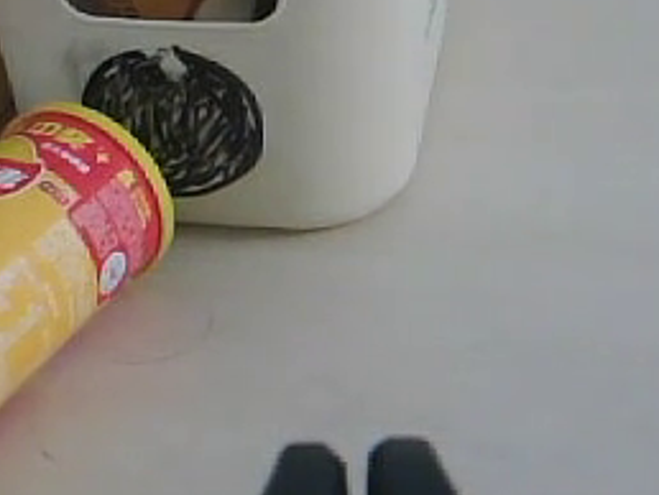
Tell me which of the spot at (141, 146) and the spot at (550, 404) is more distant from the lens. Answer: The spot at (141, 146).
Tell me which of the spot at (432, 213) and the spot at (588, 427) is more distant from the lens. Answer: The spot at (432, 213).
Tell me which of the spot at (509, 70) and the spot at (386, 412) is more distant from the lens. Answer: The spot at (509, 70).
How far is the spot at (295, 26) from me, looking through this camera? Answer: 42.9 cm.
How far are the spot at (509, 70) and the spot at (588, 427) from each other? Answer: 25.0 cm.
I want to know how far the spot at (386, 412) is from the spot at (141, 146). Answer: 14.0 cm.
